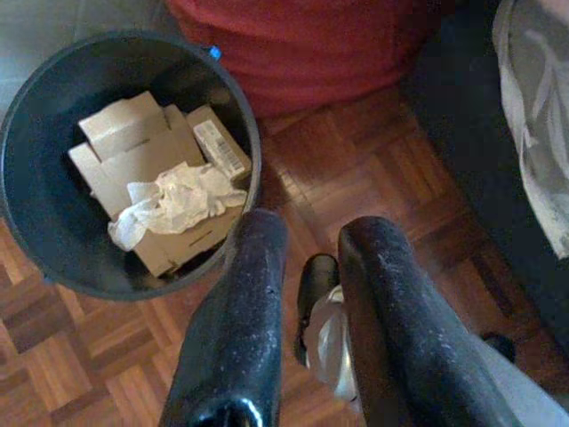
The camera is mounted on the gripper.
What's the camera's distance to the wooden floor near (x=356, y=160)?
approximately 645mm
what is distance of the black waste bin near (x=253, y=151) to the camera
approximately 373mm
If I drew a straight line from point (x=314, y=277) to the wooden floor near (x=356, y=160), how long would it be?
approximately 223mm
I need to know: is point (x=261, y=71) nearer the camera than point (x=457, y=251) is? Return a boolean.
true
What distance separates the black waste bin near (x=253, y=151) from point (x=457, y=251)?
approximately 438mm
Let me know the depth of point (x=409, y=167).
approximately 638mm
Work out which of point (x=204, y=44) and point (x=314, y=277) is closer to the camera.
point (x=204, y=44)
